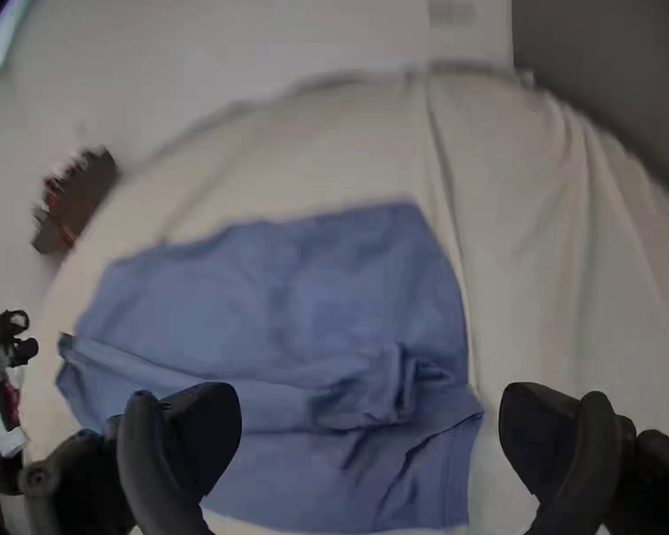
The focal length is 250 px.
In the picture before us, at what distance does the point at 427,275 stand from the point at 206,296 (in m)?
0.26

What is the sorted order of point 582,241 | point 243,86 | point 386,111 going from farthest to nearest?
point 243,86
point 386,111
point 582,241

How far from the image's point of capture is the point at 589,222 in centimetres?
18.4

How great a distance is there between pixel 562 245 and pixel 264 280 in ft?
1.05

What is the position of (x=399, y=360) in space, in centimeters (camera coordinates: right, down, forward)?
(4.7, 7.0, 17.5)

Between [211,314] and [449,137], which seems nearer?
[211,314]

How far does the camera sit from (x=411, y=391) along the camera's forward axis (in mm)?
161

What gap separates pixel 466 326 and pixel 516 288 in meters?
0.06

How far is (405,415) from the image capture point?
153 mm

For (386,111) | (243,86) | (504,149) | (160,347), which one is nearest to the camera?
(160,347)

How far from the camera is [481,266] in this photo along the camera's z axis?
20.4cm

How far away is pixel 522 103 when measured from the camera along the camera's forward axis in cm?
40.9

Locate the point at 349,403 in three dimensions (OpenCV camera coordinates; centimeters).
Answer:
(0.9, 10.2, 17.2)

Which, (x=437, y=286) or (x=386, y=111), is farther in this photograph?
(x=386, y=111)

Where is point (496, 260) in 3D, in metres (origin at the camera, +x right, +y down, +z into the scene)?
(0.151, -0.007, 0.203)

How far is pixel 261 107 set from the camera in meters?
0.88

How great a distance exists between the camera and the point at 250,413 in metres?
0.18

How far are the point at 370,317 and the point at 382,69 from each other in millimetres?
1026

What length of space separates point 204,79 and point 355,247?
3.937 feet

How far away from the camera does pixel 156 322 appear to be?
29.2 cm

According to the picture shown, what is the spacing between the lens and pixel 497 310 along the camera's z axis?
17.6 cm

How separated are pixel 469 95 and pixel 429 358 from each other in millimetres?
643

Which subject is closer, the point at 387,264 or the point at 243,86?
the point at 387,264
